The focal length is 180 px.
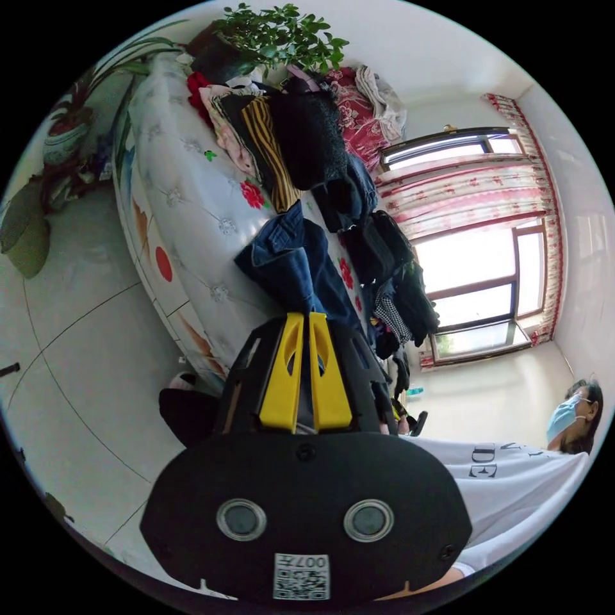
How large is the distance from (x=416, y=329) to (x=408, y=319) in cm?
11.1

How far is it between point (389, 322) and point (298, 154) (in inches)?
41.61

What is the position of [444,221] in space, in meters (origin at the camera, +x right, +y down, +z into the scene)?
(1.960, -1.336, 1.992)

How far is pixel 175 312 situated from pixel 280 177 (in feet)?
2.07

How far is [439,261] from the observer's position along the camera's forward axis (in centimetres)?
260.3

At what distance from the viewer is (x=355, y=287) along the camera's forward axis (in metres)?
1.19

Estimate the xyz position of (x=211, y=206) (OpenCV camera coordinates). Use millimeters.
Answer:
(-236, -256, 348)

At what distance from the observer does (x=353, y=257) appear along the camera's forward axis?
122.3 cm

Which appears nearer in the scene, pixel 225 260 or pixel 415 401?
pixel 225 260

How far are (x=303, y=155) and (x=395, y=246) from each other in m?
0.87

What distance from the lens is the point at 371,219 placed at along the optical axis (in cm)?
100.3

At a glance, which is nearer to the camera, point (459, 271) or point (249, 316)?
point (249, 316)

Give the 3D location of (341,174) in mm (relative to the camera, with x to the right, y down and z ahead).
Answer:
(101, -455, 483)

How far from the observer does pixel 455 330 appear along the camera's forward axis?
296.2 cm

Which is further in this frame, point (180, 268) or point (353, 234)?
point (353, 234)

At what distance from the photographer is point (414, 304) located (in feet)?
3.37

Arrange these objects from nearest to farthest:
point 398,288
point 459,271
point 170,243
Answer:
point 170,243, point 398,288, point 459,271

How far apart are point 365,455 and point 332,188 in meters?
1.17

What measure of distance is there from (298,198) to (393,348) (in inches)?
44.67

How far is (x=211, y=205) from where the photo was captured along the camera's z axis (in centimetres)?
34.8

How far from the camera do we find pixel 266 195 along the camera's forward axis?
1.791ft

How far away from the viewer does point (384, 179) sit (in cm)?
203.0

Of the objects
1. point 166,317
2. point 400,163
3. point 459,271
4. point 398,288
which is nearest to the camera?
point 166,317
